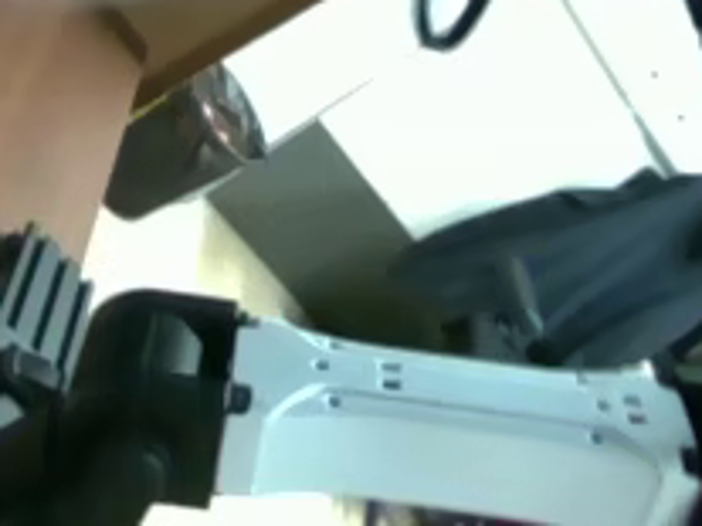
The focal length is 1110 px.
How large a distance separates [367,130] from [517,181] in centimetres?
39.6

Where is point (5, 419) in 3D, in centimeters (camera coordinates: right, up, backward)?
(-17.5, -7.8, -55.4)

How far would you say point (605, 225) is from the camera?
2.668 m

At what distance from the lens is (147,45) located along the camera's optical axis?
3.144ft

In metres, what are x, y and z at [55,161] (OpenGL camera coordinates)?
(-0.208, 0.072, -0.760)

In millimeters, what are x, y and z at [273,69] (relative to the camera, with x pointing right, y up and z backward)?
(-192, 471, -2635)

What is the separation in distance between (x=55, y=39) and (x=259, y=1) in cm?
18.8

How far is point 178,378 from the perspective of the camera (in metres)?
0.448

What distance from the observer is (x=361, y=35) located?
8.423ft

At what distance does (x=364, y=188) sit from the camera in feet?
9.248

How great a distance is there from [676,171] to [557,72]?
393 mm

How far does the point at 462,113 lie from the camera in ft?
8.788

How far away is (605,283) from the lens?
106.49 inches

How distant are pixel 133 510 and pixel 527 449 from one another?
0.165m

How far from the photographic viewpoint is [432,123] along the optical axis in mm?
2701

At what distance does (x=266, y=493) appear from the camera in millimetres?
471
